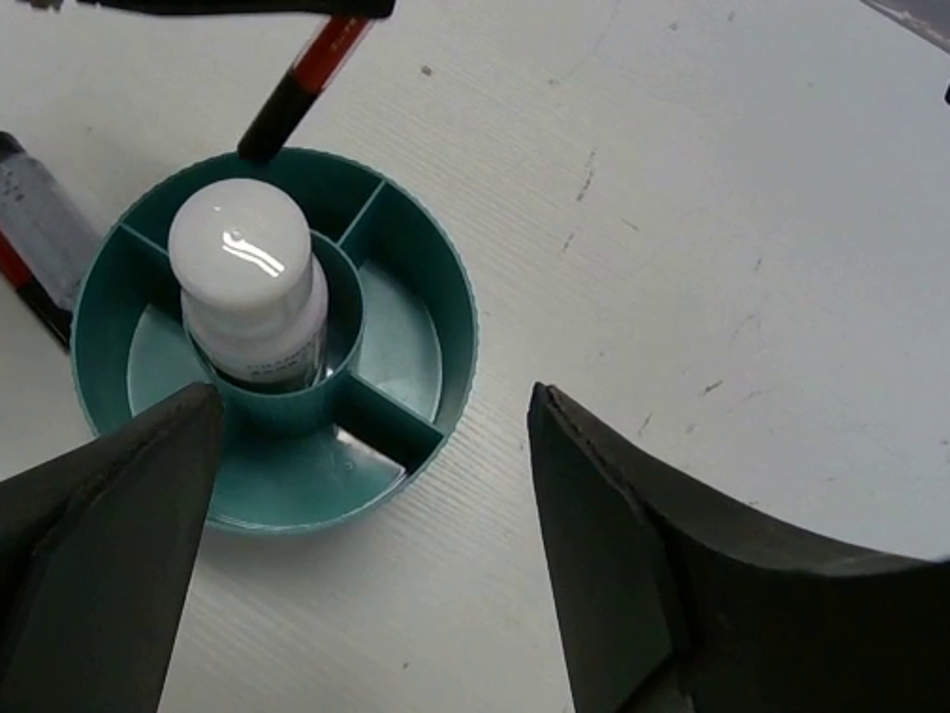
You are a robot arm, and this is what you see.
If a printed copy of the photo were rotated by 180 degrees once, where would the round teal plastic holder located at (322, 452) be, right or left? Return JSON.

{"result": "right"}

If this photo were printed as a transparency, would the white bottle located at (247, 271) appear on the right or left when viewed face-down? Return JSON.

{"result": "right"}

